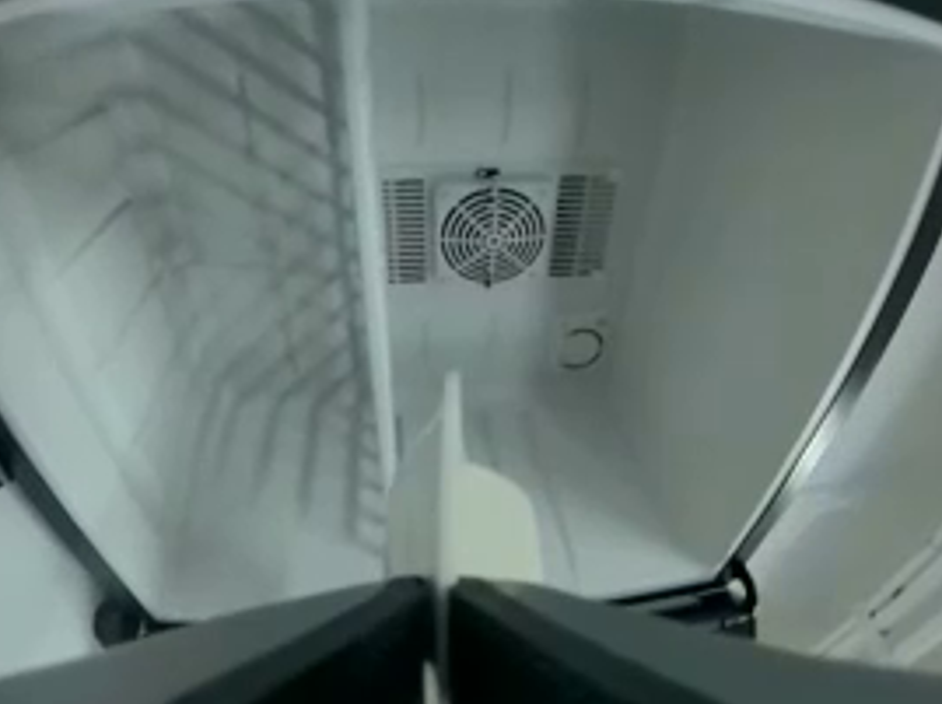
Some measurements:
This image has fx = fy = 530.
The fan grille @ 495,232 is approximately 8.2 cm in width.
